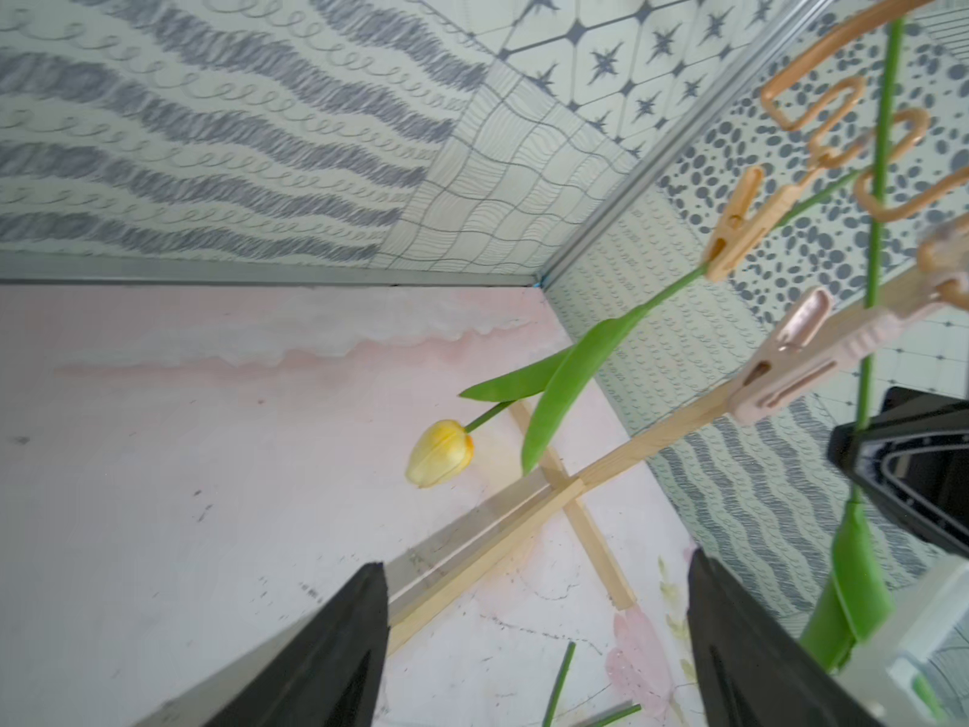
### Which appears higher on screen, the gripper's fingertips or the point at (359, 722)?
the gripper's fingertips

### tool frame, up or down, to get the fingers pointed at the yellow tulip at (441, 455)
down

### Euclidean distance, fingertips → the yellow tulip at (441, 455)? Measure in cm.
17.2

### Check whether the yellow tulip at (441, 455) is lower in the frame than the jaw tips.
no

